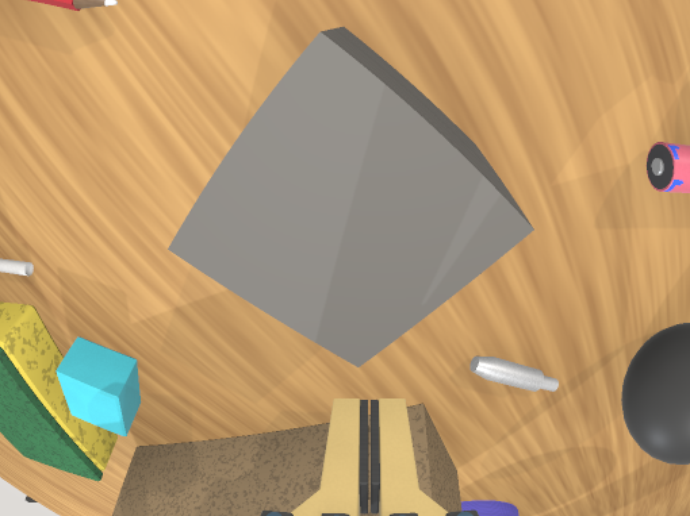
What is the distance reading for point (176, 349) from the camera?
0.486ft

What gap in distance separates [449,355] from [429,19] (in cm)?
11.1

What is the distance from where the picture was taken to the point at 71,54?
8.6 cm

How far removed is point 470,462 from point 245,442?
0.385 ft

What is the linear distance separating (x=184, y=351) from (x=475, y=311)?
0.364ft

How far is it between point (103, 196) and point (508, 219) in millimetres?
115

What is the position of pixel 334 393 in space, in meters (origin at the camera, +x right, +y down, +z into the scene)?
(-0.004, 0.055, 0.157)

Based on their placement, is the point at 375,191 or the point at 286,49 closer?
the point at 375,191

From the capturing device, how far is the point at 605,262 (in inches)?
4.48

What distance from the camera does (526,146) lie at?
9.6 centimetres

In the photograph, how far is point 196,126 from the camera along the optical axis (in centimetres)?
9.9

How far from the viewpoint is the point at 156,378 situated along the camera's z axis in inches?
6.34

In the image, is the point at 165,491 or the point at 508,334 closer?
the point at 508,334

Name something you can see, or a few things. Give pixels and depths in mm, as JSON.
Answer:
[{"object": "plug", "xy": [512, 374], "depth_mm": 134}, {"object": "block", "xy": [100, 385], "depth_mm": 136}, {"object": "ball", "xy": [686, 393], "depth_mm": 93}, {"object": "box", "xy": [246, 478], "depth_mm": 158}, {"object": "cube", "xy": [349, 204], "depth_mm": 60}, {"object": "sponge", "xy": [19, 384], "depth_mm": 126}]

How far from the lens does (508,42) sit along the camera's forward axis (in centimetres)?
8.2

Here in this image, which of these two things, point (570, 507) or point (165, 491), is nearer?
point (165, 491)

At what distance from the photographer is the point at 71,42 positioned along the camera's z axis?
8.4cm

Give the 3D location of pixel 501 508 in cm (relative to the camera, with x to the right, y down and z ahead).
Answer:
(10.3, 16.7, 21.7)
